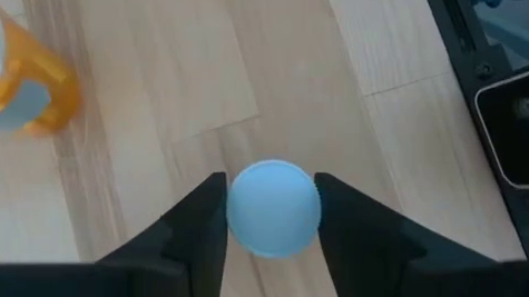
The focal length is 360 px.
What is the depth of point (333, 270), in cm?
9.1
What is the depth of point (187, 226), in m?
0.071
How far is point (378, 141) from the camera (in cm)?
16.0
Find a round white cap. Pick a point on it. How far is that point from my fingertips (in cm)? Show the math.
Where the fingertips would meet: pixel (273, 190), depth ≈ 11.0 cm
Round white cap: pixel (273, 197), depth ≈ 9.7 cm
Ahead = object depth - fingertip depth = 9.7 - 11.0 = -1.3 cm
Right of the fingertips ≈ -0.1 cm
Down from the fingertips ≈ 0.0 cm
Straight-line distance = √(ahead² + right² + down²) = √((-1.3)² + (-0.1)² + 0.0²) = 1.3 cm
